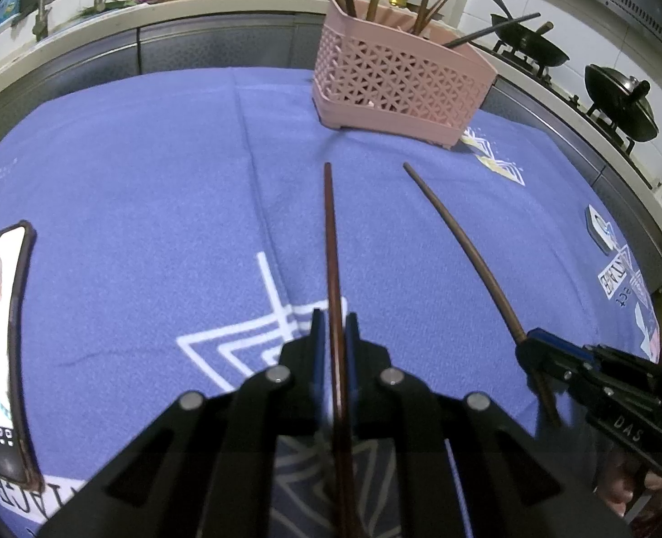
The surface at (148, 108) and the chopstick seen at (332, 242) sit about 240 millimeters from each other.
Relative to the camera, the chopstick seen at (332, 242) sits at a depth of 153 millimeters.
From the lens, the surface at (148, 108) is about 202 millimeters away.
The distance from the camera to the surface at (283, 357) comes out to 89 millimeters.
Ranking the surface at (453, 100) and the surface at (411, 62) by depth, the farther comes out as the surface at (453, 100).
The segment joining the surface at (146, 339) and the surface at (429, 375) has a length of 138 millimeters.
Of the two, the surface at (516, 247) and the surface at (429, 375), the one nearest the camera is the surface at (429, 375).
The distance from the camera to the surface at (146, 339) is 104 millimeters.
